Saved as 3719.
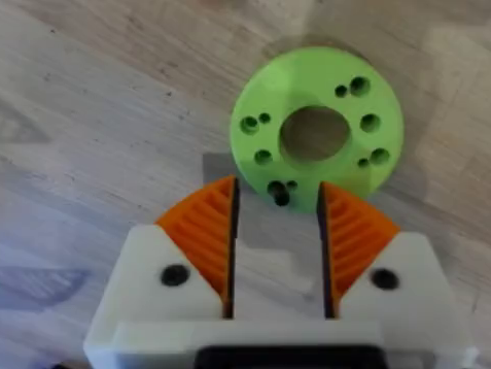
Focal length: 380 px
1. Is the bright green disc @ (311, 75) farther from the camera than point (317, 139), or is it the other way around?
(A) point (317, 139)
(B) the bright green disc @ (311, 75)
A
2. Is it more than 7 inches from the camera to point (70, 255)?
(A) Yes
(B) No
A
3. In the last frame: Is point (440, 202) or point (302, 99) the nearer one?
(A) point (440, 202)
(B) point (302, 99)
B
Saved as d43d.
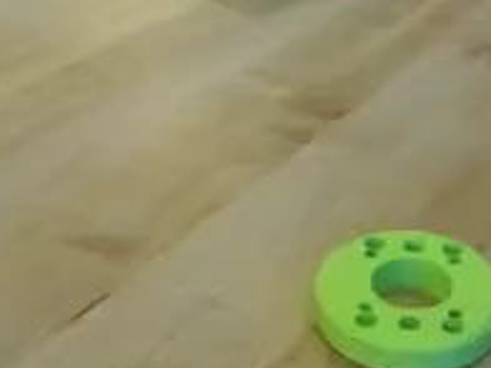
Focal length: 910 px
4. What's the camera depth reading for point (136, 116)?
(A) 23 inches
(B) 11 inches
A
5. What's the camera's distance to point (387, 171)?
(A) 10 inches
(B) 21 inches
B
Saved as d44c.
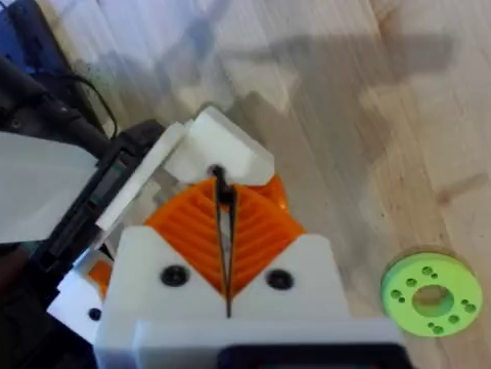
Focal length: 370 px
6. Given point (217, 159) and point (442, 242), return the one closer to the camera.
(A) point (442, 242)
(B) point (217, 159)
B
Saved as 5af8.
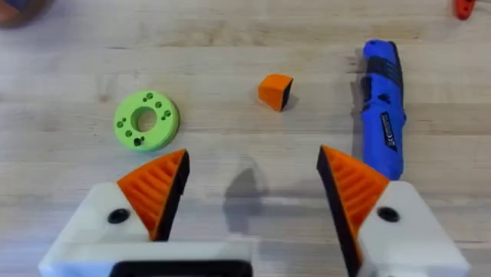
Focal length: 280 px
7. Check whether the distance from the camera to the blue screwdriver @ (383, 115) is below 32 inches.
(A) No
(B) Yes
B
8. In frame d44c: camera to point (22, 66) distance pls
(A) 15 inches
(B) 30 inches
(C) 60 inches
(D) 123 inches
A
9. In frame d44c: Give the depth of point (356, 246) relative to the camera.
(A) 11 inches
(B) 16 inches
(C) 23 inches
B
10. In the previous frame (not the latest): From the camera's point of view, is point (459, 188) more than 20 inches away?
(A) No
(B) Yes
A
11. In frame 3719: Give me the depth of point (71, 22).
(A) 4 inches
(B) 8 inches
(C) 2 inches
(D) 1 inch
B
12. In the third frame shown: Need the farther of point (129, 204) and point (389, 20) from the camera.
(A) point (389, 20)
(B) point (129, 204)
A
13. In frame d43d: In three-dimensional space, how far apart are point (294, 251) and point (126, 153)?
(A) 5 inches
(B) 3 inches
A
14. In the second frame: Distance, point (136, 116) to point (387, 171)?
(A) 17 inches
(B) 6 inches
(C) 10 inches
B
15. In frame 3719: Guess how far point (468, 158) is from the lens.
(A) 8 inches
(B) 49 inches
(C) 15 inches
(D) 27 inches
A
